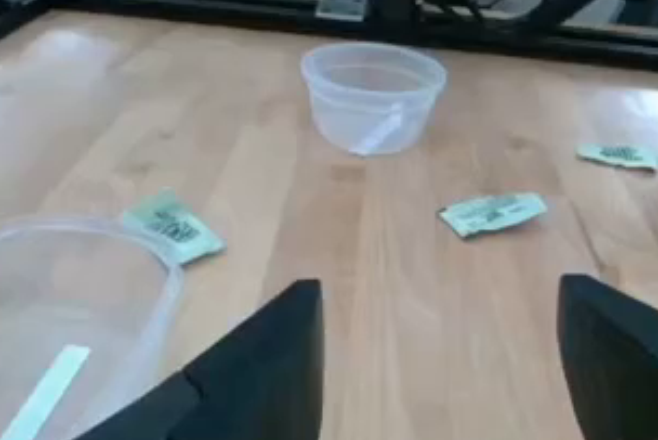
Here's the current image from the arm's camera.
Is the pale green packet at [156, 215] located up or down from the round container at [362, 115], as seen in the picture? Down
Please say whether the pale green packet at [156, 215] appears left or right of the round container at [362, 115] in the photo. Left
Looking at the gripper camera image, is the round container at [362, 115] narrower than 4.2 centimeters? No
